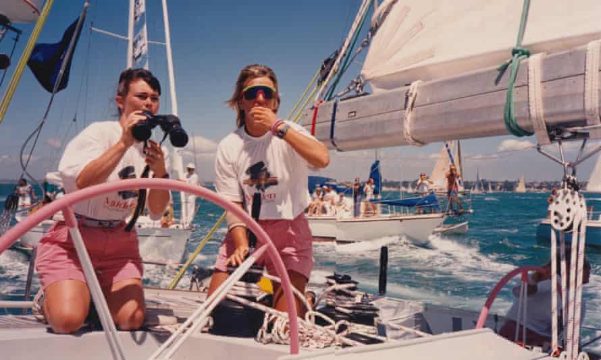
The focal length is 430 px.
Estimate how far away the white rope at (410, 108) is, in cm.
244.5
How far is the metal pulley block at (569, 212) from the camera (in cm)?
184.0
